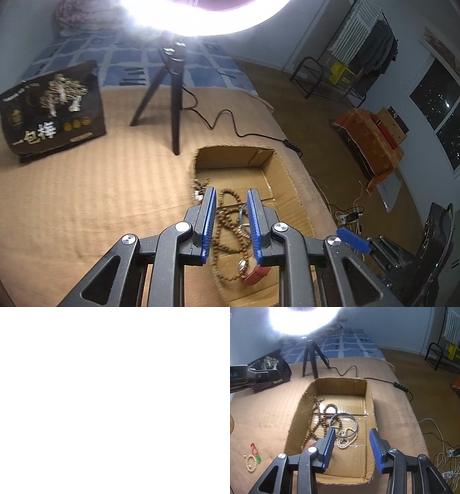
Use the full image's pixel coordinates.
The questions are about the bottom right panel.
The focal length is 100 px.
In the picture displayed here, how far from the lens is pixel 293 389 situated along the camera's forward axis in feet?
1.28

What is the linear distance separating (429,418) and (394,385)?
0.57 m

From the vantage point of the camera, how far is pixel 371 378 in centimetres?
40.7

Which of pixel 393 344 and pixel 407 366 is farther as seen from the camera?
pixel 393 344

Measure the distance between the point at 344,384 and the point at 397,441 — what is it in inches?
8.83

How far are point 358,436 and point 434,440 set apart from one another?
67.8cm

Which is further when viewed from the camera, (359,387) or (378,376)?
(378,376)

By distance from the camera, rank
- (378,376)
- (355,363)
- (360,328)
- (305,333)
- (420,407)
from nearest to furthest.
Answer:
1. (305,333)
2. (378,376)
3. (355,363)
4. (420,407)
5. (360,328)

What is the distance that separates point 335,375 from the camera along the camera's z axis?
42.9cm

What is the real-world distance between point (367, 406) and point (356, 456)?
13.6cm

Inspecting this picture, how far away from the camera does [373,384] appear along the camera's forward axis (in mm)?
384

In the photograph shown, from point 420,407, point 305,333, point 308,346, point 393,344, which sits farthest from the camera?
point 393,344

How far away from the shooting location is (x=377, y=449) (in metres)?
0.08

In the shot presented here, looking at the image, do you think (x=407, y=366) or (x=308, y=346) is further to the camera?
(x=407, y=366)

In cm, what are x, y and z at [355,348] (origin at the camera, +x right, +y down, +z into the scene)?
(7.1, -36.4, 66.7)

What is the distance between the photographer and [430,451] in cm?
45.4

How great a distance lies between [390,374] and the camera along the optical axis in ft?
1.44

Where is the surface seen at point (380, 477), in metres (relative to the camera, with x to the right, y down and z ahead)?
(0.078, 0.174, 0.178)

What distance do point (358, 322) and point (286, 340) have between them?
1026mm

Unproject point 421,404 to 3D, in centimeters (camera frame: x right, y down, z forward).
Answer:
(65.6, 2.9, 73.0)

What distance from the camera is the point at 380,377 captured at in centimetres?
41.6

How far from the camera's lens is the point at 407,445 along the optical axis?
223 millimetres

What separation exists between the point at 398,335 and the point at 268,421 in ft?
6.32
